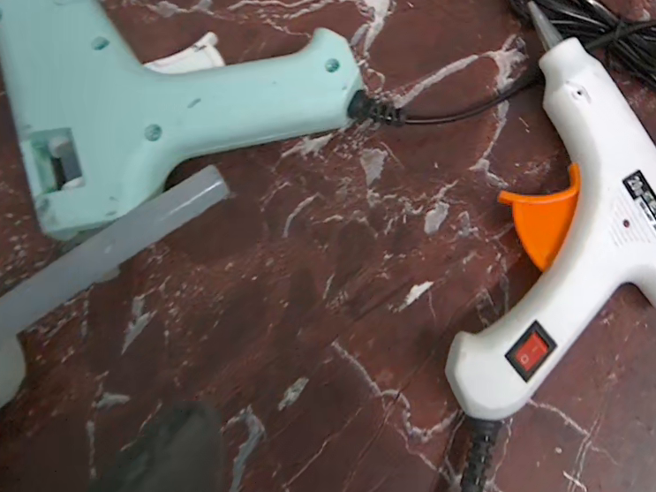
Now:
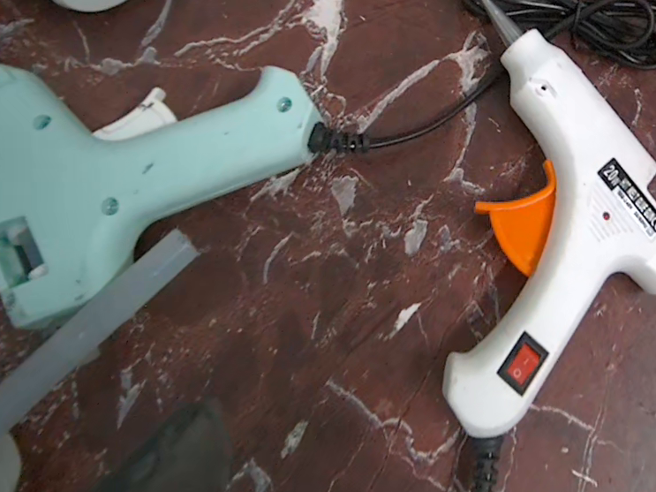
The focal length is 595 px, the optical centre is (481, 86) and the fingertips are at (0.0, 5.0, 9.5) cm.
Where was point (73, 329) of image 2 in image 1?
[100, 243]
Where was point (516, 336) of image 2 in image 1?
[526, 324]
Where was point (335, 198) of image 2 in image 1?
[363, 167]
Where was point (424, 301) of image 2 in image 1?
[436, 281]
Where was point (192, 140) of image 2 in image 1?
[239, 84]
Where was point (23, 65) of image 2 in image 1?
out of view
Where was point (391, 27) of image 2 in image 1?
[436, 18]
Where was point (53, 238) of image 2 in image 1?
[94, 154]
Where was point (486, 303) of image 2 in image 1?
[497, 293]
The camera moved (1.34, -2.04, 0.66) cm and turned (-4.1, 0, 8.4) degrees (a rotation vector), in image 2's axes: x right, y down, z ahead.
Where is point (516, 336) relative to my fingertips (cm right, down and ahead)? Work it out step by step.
Same point in image 1: (526, 324)
Lens distortion: small
With the camera's turn undone = (526, 324) rotated by (4.1, 0, -8.4) degrees = (555, 267)
Disparity in y = 267 - 336 = -69 px
Pixels from centre = 267 - 86 = 181 px
Depth = (focal length * move down - pixels from centre * move ahead) / disparity = (595 * (-2.04) - 181 * 0.66) / (-69) = (-1213.8 - 119.46) / (-69) = -1333.26 / (-69) = 19.3 cm
Right of the camera ≈ 1.1 cm
Down from the camera ≈ 7.6 cm
Offset = (right, down, depth) - fingertips = (1.1, 7.6, 19.3) - (0.0, 5.0, 9.5) = (1.1, 2.6, 9.8) cm
If I closed now, would that point be between the fingertips? no
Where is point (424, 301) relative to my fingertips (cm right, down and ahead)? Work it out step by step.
Same point in image 1: (436, 281)
Lens distortion: small
With the camera's turn undone = (436, 281) rotated by (4.1, 0, -8.4) degrees = (462, 239)
Disparity in y = 239 - 301 = -62 px
Pixels from centre = 239 - 86 = 153 px
Depth = (focal length * move down - pixels from centre * move ahead) / disparity = (595 * (-2.04) - 153 * 0.66) / (-62) = (-1213.8 - 100.98) / (-62) = -1314.78 / (-62) = 21.2 cm
Right of the camera ≈ -2.0 cm
Down from the camera ≈ 7.1 cm
Offset = (right, down, depth) - fingertips = (-2.0, 7.1, 21.2) - (0.0, 5.0, 9.5) = (-2.0, 2.1, 11.7) cm
If I closed now, would that point be between the fingertips? no
